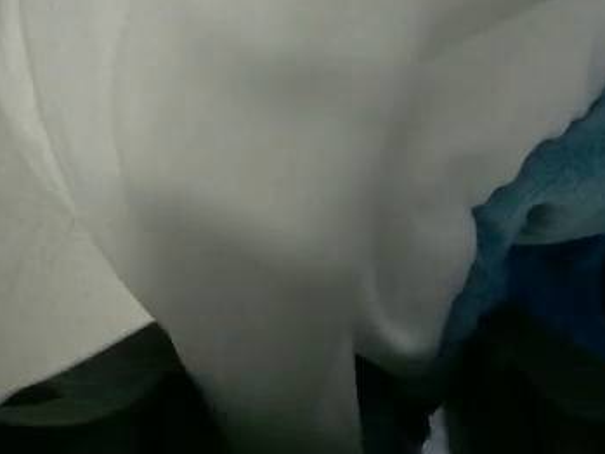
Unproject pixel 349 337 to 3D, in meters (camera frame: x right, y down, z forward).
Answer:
(0.007, 0.017, 0.106)

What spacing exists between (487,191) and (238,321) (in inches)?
1.83

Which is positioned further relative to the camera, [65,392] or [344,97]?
[344,97]

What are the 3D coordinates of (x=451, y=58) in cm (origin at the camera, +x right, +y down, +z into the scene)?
(2.6, -2.9, 11.4)

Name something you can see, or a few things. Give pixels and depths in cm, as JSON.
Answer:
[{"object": "pillowcase", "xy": [560, 56], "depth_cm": 11.5}]

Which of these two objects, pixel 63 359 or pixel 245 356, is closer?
pixel 245 356

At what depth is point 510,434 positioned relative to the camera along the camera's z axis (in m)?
0.080

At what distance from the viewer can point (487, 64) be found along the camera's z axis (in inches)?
4.48

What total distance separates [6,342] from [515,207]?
204 millimetres

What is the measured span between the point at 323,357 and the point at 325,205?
0.076 feet

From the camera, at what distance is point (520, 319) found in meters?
0.101

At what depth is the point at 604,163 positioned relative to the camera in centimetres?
11.4

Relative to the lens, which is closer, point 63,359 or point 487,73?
point 487,73

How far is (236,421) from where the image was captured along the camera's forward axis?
105 millimetres

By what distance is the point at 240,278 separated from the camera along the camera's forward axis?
10.7 cm

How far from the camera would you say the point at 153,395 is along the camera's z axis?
8.0 centimetres

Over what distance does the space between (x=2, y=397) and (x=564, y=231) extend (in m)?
0.220

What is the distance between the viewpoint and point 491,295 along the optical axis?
111 millimetres
